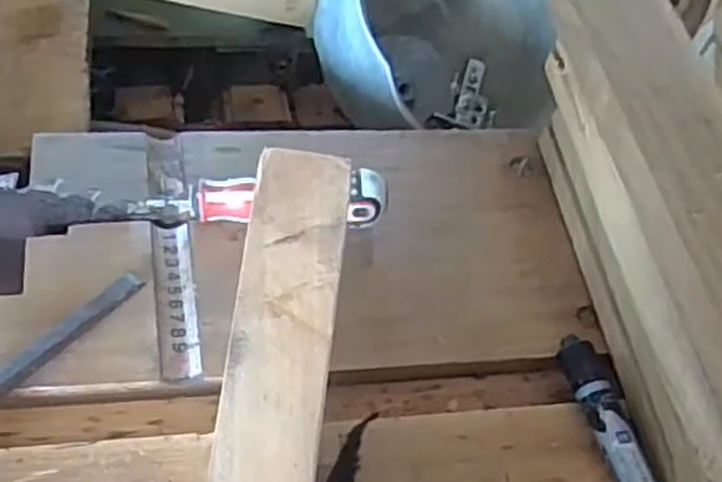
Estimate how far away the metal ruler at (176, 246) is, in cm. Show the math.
Opposite edges: (165, 139), (182, 384)
Real size ≈ 14.6 cm
Size in pixels = √((182 − 165)² + (384 − 139)²) = 246 px
Focal length ≈ 800 px
Distance = focal length × real size ÷ size in pixels = 800 × 14.6 ÷ 246 = 47.5 cm
